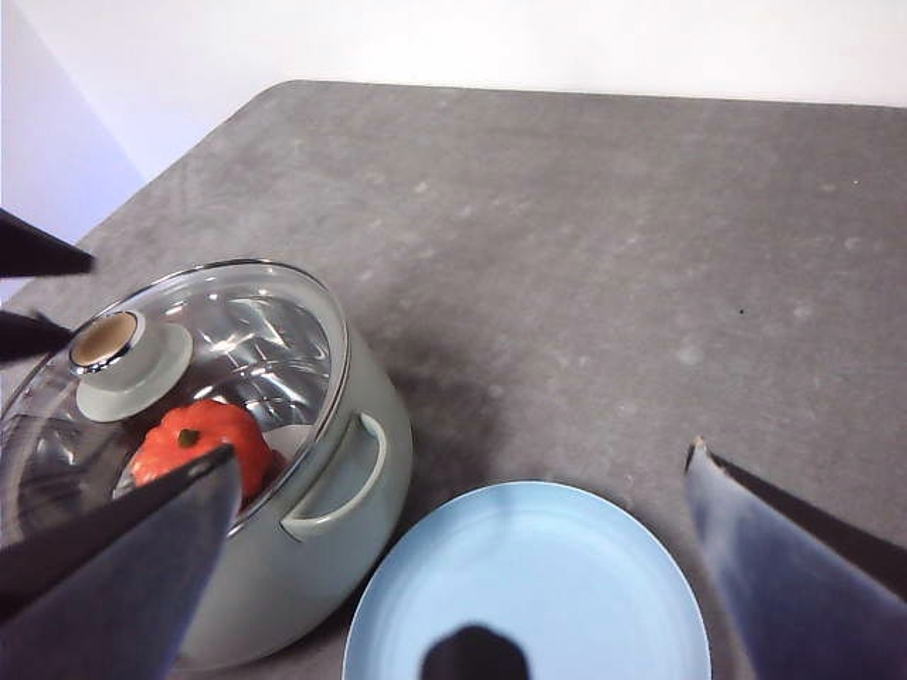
Swiping the orange pumpkin toward the gripper: left or right, from the camera's view?
Answer: right
Scanning sideways across the image, starting from which edge, right or left, would the orange pumpkin turn up later?
Answer: right
